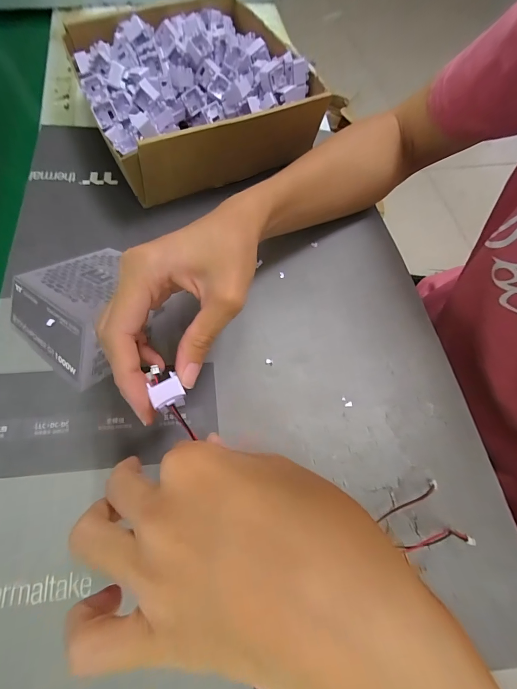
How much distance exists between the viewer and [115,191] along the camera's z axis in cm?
30.6

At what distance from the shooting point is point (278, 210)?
0.236 metres

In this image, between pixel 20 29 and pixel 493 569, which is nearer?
pixel 493 569

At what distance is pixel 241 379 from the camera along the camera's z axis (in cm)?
25.4

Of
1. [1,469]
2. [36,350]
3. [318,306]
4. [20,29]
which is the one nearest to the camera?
[1,469]

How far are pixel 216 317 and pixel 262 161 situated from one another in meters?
0.223

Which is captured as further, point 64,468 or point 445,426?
point 445,426

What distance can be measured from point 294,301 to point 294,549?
20.9cm

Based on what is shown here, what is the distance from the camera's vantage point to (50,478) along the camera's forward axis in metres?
0.205

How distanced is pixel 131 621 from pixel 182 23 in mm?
489

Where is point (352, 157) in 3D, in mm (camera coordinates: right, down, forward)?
(80, -165, 287)

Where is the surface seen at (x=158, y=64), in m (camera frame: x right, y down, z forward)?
(-0.101, -0.279, 0.299)

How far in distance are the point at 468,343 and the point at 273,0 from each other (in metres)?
0.601

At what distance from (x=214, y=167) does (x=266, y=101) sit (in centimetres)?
8.5

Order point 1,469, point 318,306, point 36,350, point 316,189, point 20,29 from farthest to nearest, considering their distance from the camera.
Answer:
point 20,29
point 318,306
point 316,189
point 36,350
point 1,469

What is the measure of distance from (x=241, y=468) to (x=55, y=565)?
0.512 feet

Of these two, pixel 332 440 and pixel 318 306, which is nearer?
pixel 332 440

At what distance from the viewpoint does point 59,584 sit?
186 millimetres

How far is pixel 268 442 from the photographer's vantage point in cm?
24.2

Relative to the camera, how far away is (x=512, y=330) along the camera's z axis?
285 mm

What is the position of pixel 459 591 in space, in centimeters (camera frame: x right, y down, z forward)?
(12.3, 15.3, 22.6)

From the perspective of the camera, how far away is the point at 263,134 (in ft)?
0.961

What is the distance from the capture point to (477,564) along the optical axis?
23.3 centimetres
